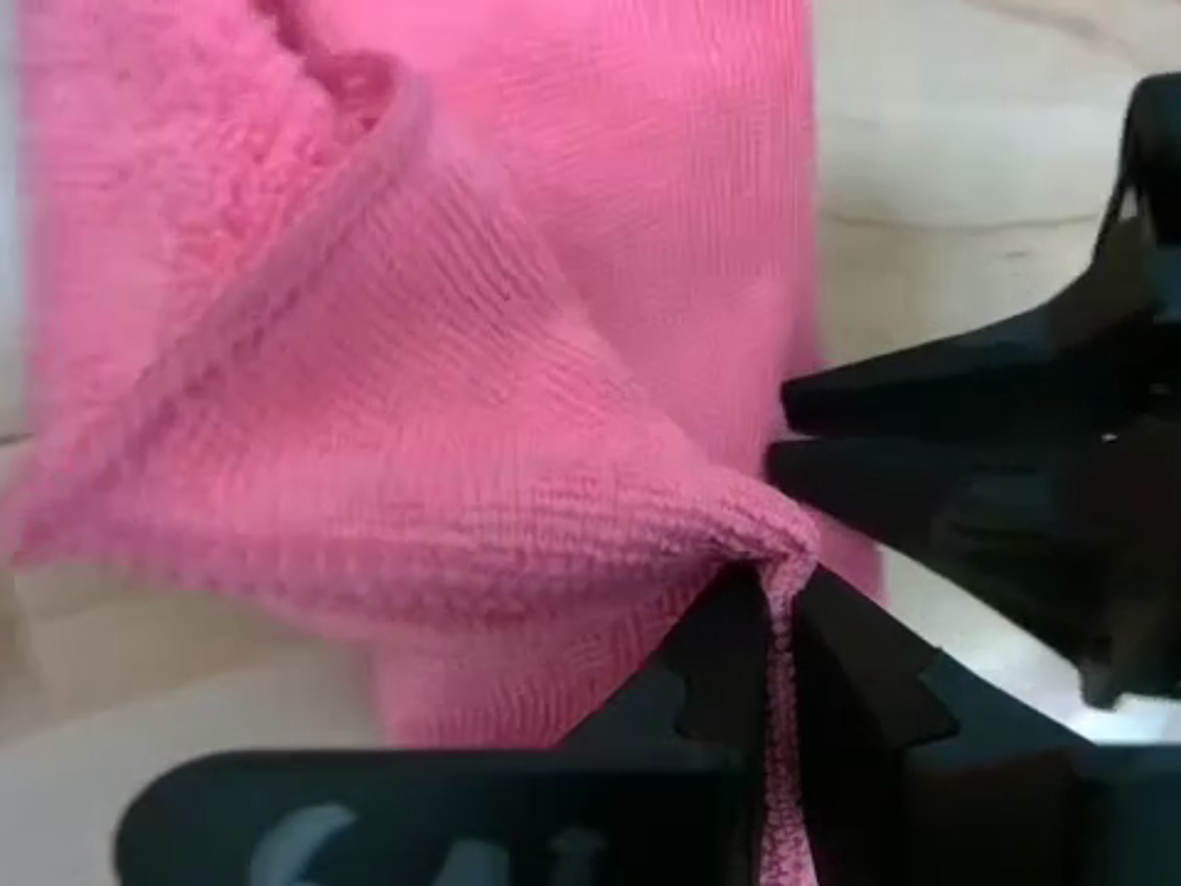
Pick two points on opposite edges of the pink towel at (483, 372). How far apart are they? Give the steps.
Actual size ~ 13.5 cm
Edge pixels: (33, 372), (795, 372)
Apparent size = 795 - 33 = 762 px
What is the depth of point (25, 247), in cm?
10.0
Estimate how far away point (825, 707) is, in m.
0.077
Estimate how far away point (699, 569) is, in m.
0.097
